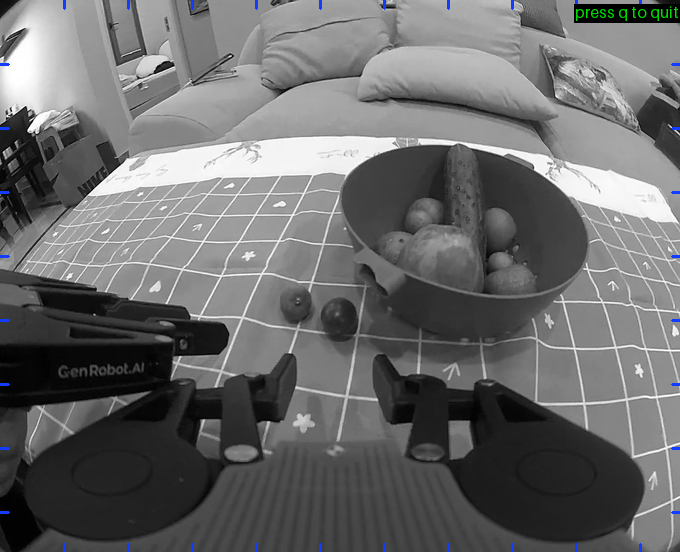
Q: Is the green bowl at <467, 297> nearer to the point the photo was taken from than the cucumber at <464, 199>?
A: yes
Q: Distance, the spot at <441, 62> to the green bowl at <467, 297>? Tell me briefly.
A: Best guess: 0.704 meters.
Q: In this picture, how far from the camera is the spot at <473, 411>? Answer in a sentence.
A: That's 0.086 meters.
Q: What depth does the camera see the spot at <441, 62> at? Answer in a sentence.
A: I'd say 0.582 meters.
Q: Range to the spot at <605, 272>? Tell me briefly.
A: Close to 0.252 meters.
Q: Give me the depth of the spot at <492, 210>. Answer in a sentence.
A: It's roughly 0.265 meters from the lens.
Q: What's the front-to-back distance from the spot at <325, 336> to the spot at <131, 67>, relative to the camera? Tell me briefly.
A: Just about 2.876 meters.
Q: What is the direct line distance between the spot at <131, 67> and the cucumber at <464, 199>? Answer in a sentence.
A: I get 5.264 meters.
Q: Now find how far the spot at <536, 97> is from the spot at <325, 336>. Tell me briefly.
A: Approximately 0.686 meters.
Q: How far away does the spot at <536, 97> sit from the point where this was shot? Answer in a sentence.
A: The spot at <536, 97> sits about 0.501 meters away.
